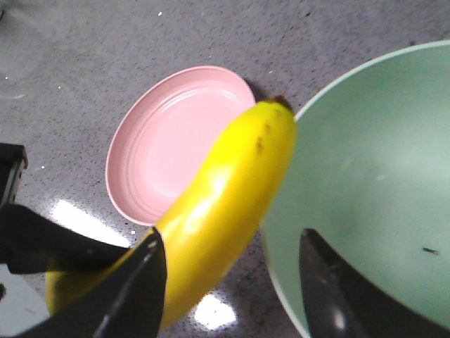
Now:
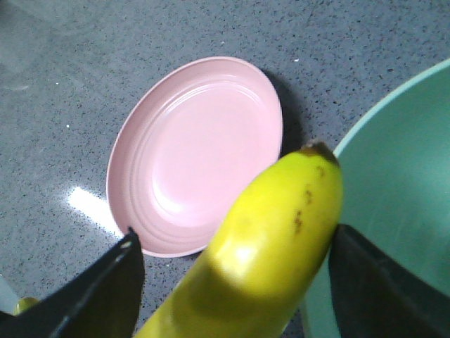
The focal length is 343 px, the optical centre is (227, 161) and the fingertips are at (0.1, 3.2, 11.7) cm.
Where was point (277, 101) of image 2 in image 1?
[253, 101]
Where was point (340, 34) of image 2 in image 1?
[305, 52]
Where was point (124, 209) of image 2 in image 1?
[121, 192]
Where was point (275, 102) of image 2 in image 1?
[251, 102]
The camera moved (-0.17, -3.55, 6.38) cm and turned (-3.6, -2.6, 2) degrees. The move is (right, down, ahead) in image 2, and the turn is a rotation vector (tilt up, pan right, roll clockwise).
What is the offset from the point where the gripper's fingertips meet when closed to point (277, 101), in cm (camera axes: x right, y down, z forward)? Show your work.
In image 1: (253, 101)
Lens distortion: small
With the camera's turn undone = (253, 101) rotated by (3.6, 2.6, -2) degrees = (267, 77)
Parallax in y = 77 - 101 = -24 px
Pixels from centre = 77 - 161 = -84 px
Depth = (focal length · move down - pixels from centre · move ahead) / parallax = (343 · (-3.55) - (-84) · 6.38) / (-24) = (-1217.65 - (-535.92)) / (-24) = -681.73 / (-24) = 28.4 cm
Right of the camera = (x - centre x) · depth / focal length = (277 - 227) · 28.4 / 343 = 4.1 cm
Down from the camera = (y - centre y) · depth / focal length = (101 - 161) · 28.4 / 343 = -5.0 cm
From the fingertips = (right, down, depth) - fingertips = (4.1, -5.0, 28.4) - (0.1, 3.2, 11.7) = (4.0, -8.2, 16.7) cm
Between the fingers? no
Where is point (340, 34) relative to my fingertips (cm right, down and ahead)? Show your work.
In image 1: (305, 52)
Lens distortion: small
With the camera's turn undone = (305, 52) rotated by (3.6, 2.6, -2) degrees = (319, 23)
Parallax in x = 319 - 340 = -21 px
Pixels from centre = 319 - 227 = 92 px
Depth = (focal length · move right - pixels from centre · move ahead) / parallax = (343 · (-0.17) - 92 · 6.38) / (-21) = (-58.31 - 586.96) / (-21) = -645.27 / (-21) = 30.7 cm
Right of the camera = (x - centre x) · depth / focal length = (340 - 227) · 30.7 / 343 = 10.1 cm
Down from the camera = (y - centre y) · depth / focal length = (34 - 161) · 30.7 / 343 = -11.4 cm
From the fingertips = (right, down, depth) - fingertips = (10.1, -11.4, 30.7) - (0.1, 3.2, 11.7) = (10.0, -14.6, 19.0) cm
Between the fingers? no
